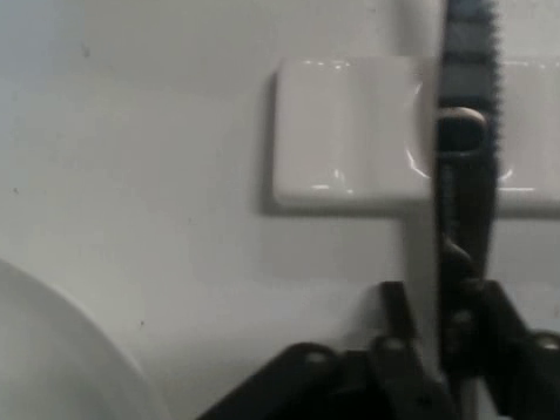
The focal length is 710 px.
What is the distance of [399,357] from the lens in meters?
0.13

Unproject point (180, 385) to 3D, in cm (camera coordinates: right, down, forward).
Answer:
(-2.9, 5.2, 21.3)

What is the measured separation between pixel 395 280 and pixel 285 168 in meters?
0.05

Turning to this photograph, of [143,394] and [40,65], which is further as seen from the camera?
[40,65]

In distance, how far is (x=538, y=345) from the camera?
133 millimetres

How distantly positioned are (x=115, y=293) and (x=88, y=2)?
8.9 centimetres

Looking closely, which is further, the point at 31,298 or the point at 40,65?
the point at 40,65

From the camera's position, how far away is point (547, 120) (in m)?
0.20

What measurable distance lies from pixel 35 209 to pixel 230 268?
6.1 cm

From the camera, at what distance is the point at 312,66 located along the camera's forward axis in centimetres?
20.5

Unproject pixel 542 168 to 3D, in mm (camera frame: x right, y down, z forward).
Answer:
(74, -12, 198)

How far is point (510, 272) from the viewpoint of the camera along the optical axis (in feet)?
0.69

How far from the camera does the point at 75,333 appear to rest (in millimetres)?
199

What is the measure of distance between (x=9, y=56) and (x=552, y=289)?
177 mm

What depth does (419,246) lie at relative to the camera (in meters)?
0.21

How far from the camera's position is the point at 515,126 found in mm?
199

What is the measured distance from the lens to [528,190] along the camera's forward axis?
0.20 m

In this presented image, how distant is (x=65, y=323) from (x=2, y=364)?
0.03m

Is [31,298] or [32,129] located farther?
[32,129]

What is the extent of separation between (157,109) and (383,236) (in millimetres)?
78

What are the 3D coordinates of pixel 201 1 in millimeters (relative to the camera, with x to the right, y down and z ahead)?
(-24, -64, 218)
